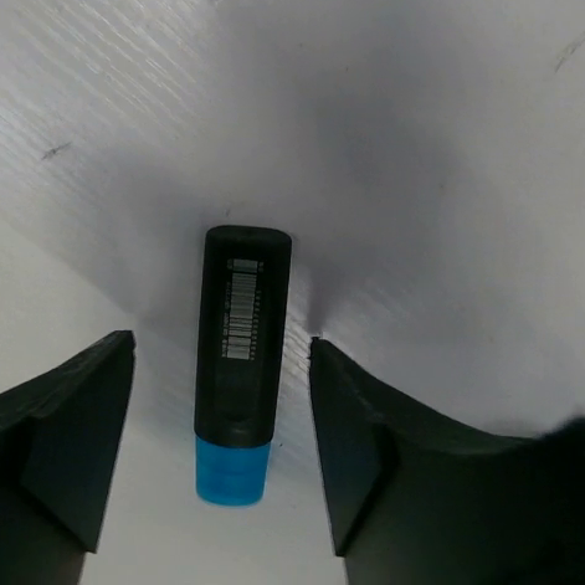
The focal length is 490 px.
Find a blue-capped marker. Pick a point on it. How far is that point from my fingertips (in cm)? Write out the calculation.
Where the fingertips would meet: pixel (217, 346), depth ≈ 14.9 cm
Blue-capped marker: pixel (246, 258), depth ≈ 13.2 cm
Ahead = object depth - fingertip depth = 13.2 - 14.9 = -1.7 cm
Right of the fingertips ≈ 0.9 cm
Down from the fingertips ≈ -2.5 cm
Distance = √(ahead² + right² + down²) = √((-1.7)² + 0.9² + (-2.5)²) = 3.2 cm
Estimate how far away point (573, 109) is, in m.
0.118
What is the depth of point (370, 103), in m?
0.121
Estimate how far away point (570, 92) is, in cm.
11.6
